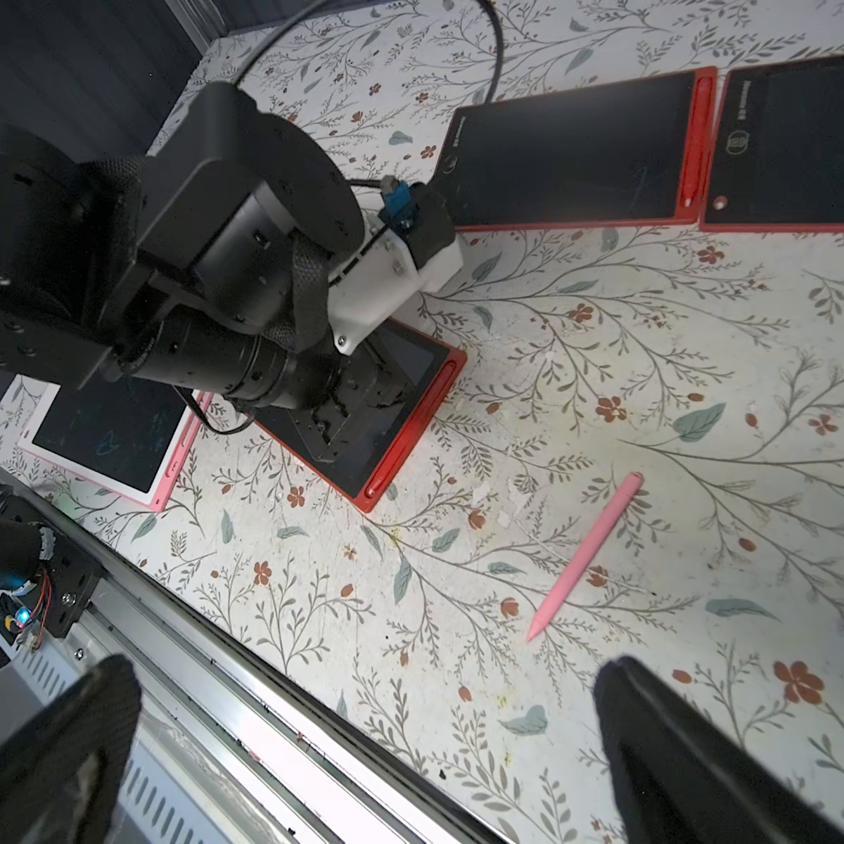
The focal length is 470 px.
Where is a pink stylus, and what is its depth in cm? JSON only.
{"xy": [631, 484], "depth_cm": 29.8}
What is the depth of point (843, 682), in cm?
23.2
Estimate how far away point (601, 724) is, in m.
0.095
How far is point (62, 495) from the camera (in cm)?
52.8
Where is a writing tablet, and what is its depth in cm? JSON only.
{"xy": [585, 156], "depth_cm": 39.3}
